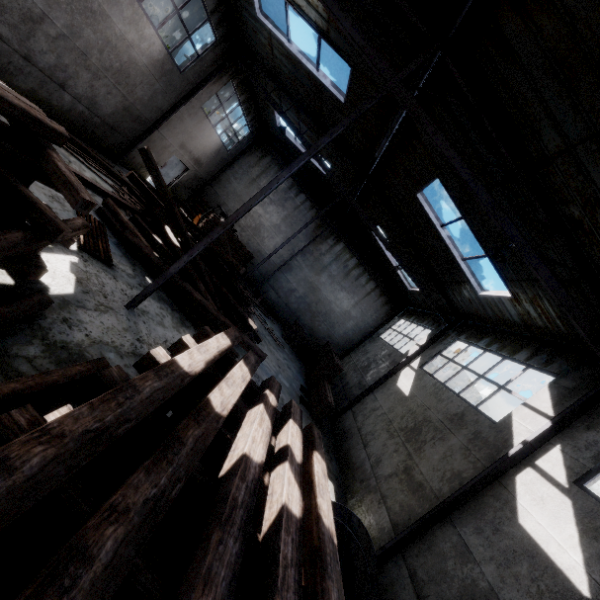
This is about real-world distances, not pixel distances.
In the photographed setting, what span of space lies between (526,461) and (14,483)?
28.3ft

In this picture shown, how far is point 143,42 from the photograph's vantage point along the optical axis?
11067 millimetres

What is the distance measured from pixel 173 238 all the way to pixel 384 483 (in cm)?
994

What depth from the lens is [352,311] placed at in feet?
75.3

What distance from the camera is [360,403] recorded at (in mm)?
14761

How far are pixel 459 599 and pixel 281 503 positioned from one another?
5401 mm

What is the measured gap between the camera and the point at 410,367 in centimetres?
1435

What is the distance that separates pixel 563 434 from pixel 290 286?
58.5 ft

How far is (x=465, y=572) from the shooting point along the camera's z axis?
19.0ft

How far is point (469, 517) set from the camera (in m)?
6.61

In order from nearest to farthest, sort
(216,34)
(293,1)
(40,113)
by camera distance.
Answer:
(40,113) < (293,1) < (216,34)

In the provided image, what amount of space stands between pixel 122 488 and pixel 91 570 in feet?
1.20

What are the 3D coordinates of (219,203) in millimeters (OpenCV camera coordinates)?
(-5721, -6933, 22707)

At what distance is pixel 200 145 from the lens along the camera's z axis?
18.4 m

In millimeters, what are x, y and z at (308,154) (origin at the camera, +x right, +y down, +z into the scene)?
(187, -2990, 6536)

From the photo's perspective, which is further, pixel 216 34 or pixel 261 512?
pixel 216 34

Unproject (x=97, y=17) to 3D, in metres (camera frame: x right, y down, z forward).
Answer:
(-6.03, -8.41, 9.48)

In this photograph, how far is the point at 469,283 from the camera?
1205cm

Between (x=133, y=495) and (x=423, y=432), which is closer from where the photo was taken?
(x=133, y=495)

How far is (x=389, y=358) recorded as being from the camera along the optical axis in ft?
55.6

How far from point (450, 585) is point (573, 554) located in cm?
215

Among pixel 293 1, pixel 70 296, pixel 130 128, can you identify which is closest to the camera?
pixel 70 296
